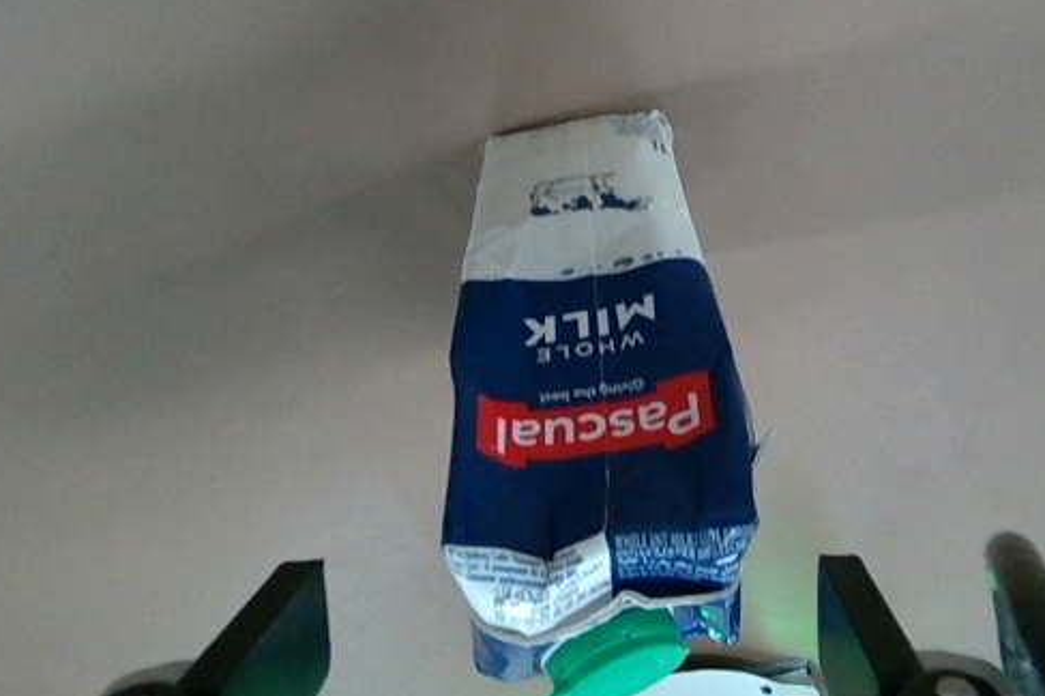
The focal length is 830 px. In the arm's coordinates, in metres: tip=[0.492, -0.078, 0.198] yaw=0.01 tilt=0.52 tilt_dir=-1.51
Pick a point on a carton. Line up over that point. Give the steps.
Carton: pixel (597, 439)
Where the gripper would land: (573, 518)
Gap right in the picture ≈ 0.005 m
Gap up in the picture ≈ 0.005 m
Picture right, in the arm's axes = (cos(yaw), sin(yaw)) = (cos(0.01), sin(0.01)) = (1.000, 0.010)
Picture up, in the arm's axes = (-sin(yaw), cos(yaw)) = (-0.010, 1.000)
Move = gap right × picture right + gap up × picture up = 0.005 × (1.000, 0.010) + 0.005 × (-0.010, 1.000) = (0.005, 0.005) m
Target = tip + move = (0.492, -0.078) + (0.005, 0.005) = (0.497, -0.073) m
Distance to move = √(0.005² + 0.005²) = 0.007 m
Lined up already (within 0.02 m)? 0.007 < 0.02, so yes
